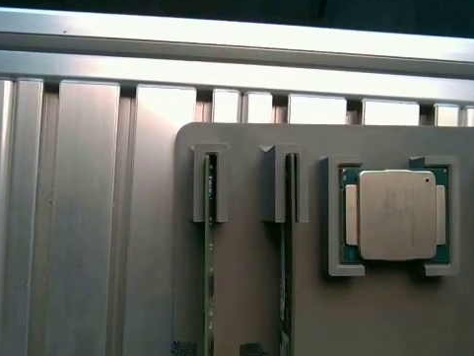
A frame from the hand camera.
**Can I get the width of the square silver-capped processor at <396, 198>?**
Something like 3.8 centimetres.

